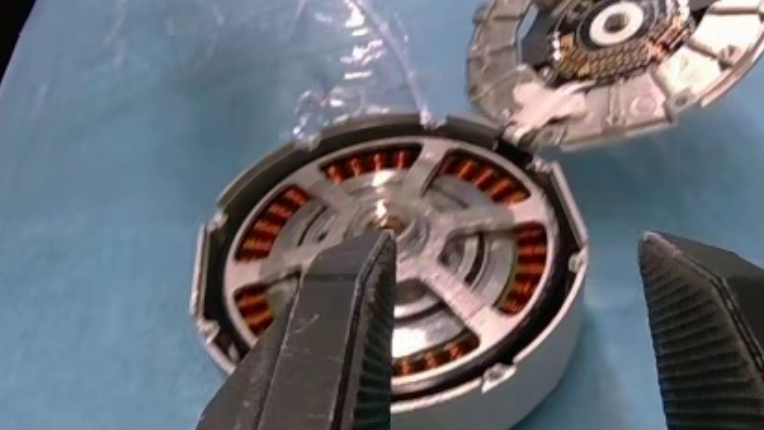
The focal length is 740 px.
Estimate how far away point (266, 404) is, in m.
0.07
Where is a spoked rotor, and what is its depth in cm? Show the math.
Location: (437, 228)
Endpoints: (235, 179), (565, 366)
Apparent size = sqrt((565 - 235)^2 + (366 - 179)^2) = 379 px
Actual size ≈ 9.5 cm
Depth = focal length * actual size / apparent size = 740 * 9.5 / 379 = 18.5 cm
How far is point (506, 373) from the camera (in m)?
0.15
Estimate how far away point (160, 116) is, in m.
0.27
